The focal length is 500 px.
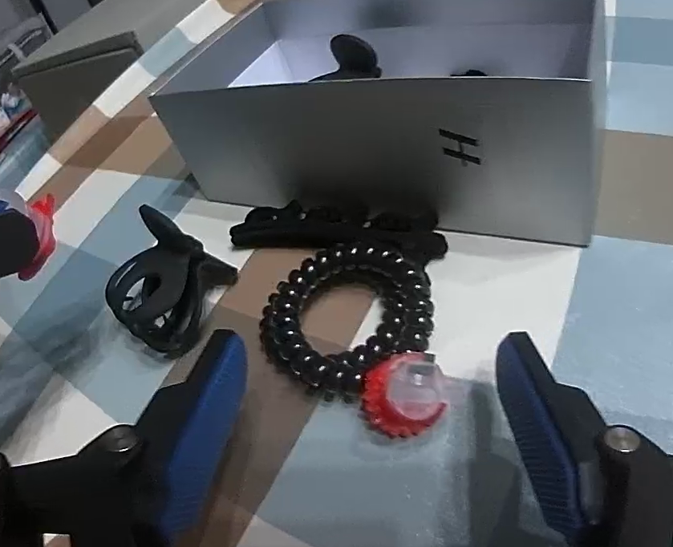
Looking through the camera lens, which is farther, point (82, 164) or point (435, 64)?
point (82, 164)

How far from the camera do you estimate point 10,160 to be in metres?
0.732

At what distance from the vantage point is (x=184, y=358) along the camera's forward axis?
18.3 centimetres

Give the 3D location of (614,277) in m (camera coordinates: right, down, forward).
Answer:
(0.089, 0.004, 0.142)

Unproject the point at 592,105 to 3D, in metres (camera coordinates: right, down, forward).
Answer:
(0.068, -0.043, 0.113)

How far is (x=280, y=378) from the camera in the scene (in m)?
0.164

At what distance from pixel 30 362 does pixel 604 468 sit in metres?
0.244

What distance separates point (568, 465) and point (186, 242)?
5.74 inches

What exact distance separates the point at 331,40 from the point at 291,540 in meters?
0.212

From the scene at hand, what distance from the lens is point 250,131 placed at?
186mm

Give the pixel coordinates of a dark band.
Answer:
(337, 225)

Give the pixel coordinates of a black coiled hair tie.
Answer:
[349,316]

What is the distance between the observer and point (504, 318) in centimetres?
14.9

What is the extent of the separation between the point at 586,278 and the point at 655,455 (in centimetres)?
8.9

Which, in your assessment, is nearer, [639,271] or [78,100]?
[639,271]

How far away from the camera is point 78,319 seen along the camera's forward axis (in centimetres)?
22.1

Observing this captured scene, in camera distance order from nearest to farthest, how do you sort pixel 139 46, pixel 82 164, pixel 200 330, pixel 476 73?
pixel 200 330 → pixel 476 73 → pixel 82 164 → pixel 139 46

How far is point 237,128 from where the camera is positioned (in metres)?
0.188

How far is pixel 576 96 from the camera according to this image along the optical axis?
11.2 cm
